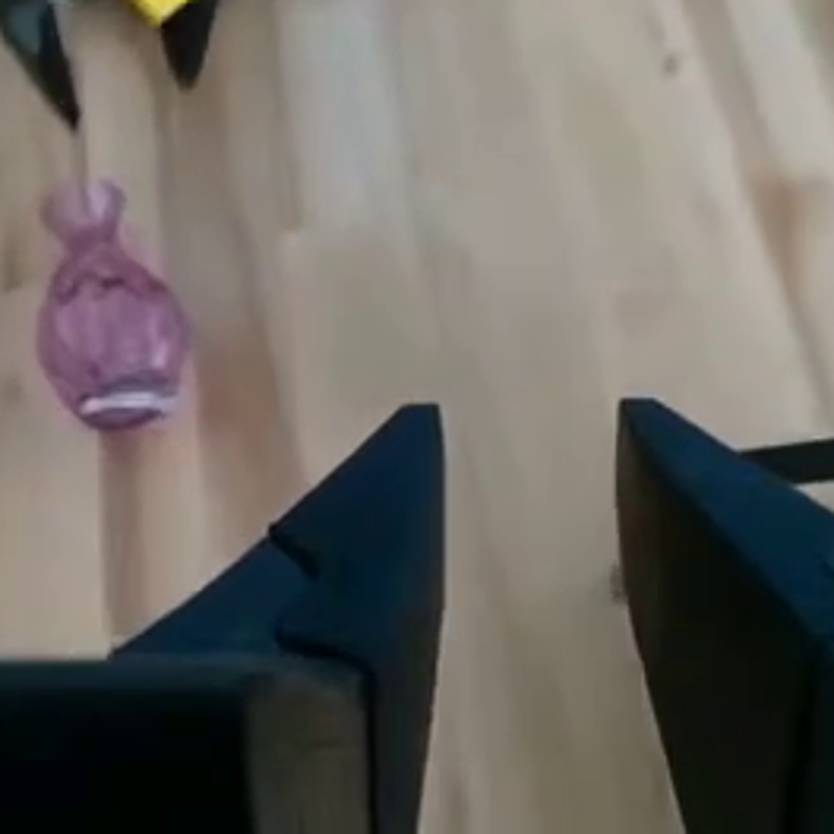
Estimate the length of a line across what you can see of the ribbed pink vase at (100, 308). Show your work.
Actual span ≈ 5.5 cm
Opposite edges: (42, 308), (181, 308)
Span in the image = 181 - 42 = 139 px
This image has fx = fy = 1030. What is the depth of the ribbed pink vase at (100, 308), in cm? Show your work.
Distance from the camera = focal length * actual span / span in the image = 1030 * 5.5 / 139 = 40.8 cm
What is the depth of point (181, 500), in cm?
43.3
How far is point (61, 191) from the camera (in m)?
0.49
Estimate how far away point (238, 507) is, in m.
0.43
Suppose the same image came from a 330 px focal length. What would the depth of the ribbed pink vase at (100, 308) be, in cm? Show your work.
Distance from the camera = focal length * actual span / span in the image = 330 * 5.5 / 139 = 13.1 cm
